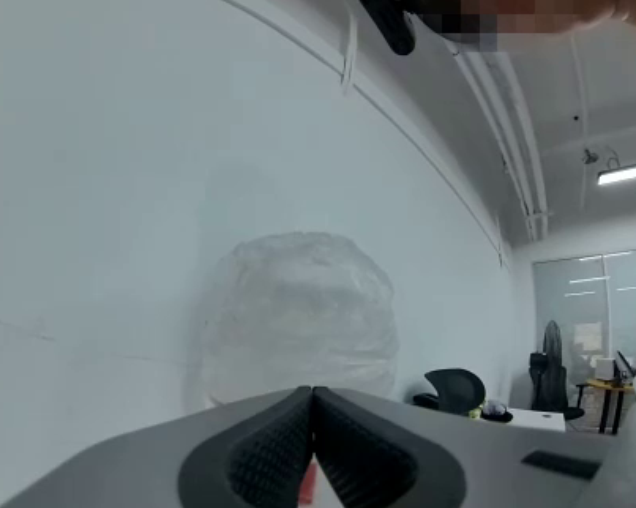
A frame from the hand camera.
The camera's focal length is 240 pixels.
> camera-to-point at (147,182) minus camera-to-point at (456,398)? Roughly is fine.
Approx. -12in.
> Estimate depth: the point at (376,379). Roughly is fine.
Approx. 9in.
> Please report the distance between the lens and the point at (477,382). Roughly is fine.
Approx. 28in.
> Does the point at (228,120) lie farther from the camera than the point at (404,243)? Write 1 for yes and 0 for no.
0
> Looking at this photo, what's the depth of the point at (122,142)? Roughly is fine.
Approx. 12in.
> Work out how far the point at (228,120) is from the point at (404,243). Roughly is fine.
Approx. 26in.
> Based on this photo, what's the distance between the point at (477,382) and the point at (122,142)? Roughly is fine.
Approx. 46in.
